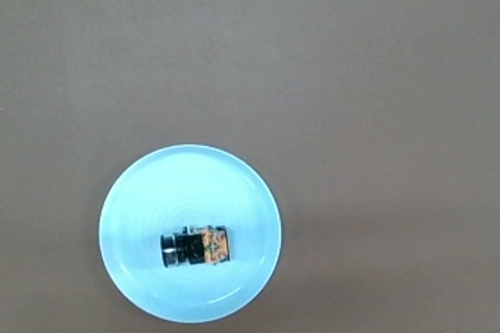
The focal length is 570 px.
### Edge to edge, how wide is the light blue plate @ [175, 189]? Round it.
7 inches

